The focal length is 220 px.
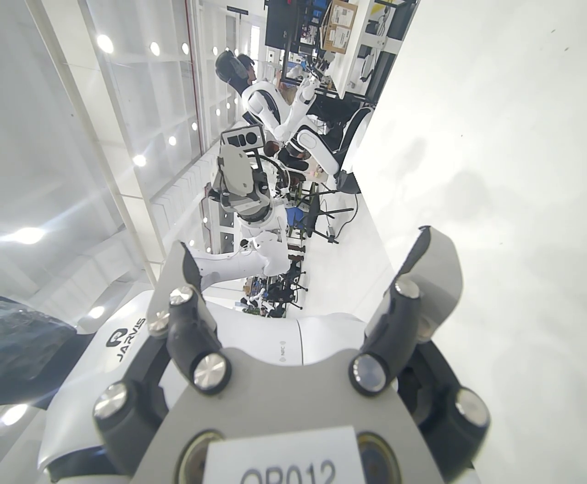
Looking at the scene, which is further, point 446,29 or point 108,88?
point 108,88

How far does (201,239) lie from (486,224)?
6.59 m

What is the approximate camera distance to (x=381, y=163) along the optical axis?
1.447 ft

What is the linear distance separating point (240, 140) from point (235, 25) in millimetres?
6479

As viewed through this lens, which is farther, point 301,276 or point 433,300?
point 301,276

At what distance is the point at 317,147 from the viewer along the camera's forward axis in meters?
1.73

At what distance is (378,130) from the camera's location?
483 mm

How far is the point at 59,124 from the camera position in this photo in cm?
269.3

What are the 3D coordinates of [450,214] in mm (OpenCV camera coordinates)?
(181, -19, 246)

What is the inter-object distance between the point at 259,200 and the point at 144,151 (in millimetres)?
4893

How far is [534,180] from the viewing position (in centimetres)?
17.0

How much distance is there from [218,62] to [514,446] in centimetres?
206.1

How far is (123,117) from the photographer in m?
3.38

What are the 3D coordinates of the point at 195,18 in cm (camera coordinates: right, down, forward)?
(-207.3, -429.1, 411.0)

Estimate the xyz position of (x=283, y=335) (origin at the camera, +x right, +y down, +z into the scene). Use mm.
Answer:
(-29, 225, 445)

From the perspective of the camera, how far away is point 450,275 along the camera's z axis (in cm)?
7.9

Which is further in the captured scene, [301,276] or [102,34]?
[301,276]

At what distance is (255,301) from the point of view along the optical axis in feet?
14.06

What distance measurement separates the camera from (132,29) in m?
3.18

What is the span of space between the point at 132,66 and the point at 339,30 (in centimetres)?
387.5

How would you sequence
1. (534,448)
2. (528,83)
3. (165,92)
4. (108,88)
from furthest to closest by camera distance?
(165,92) > (108,88) > (528,83) > (534,448)

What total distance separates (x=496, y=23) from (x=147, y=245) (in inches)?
208.91

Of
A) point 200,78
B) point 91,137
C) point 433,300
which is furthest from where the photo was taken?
point 200,78
